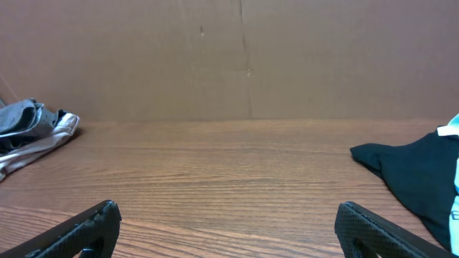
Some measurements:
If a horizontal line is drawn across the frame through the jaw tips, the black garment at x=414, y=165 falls above it.
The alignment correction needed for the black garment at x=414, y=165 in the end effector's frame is 29 cm right and 13 cm down.
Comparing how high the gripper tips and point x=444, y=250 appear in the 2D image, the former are higher.
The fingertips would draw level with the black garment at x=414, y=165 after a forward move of 23 cm.
